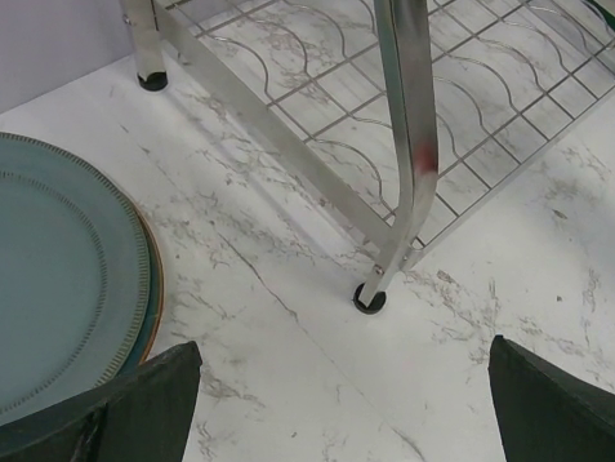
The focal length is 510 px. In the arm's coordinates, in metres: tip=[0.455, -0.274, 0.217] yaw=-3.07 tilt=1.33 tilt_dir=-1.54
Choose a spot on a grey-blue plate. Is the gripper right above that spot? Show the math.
Grey-blue plate: at (38, 247)
Going straight down, the gripper lands at: (302, 451)
Error right in the image ≈ -0.178 m
Error up in the image ≈ 0.120 m
Image right, in the arm's axes = (cos(yaw), sin(yaw)) = (cos(-3.07), sin(-3.07)) = (-0.997, -0.072)
Image up, in the arm's axes = (-sin(yaw), cos(yaw)) = (0.072, -0.997)
Move = error right * image right + error up * image up = -0.178 * (-0.997, -0.072) + 0.120 * (0.072, -0.997) = (0.186, -0.107) m
Goal = tip + move = (0.455, -0.274) + (0.186, -0.107) = (0.641, -0.381) m
Distance to move = sqrt(0.186^2 + (-0.107)^2) = 0.215 m
Lined up (within 0.02 m)? 0.215 >= 0.02, so no
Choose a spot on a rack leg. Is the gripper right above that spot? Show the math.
Rack leg: at (401, 14)
Going straight down, the gripper lands at: (302, 451)
Error right in the image ≈ 0.019 m
Error up in the image ≈ 0.122 m
Image right, in the arm's axes = (cos(yaw), sin(yaw)) = (cos(-3.07), sin(-3.07)) = (-0.997, -0.072)
Image up, in the arm's axes = (-sin(yaw), cos(yaw)) = (0.072, -0.997)
Move = error right * image right + error up * image up = 0.019 * (-0.997, -0.072) + 0.122 * (0.072, -0.997) = (-0.010, -0.123) m
Goal = tip + move = (0.455, -0.274) + (-0.010, -0.123) = (0.445, -0.397) m
Distance to move = sqrt((-0.010)^2 + (-0.123)^2) = 0.123 m
Lined up (within 0.02 m)? 0.123 >= 0.02, so no
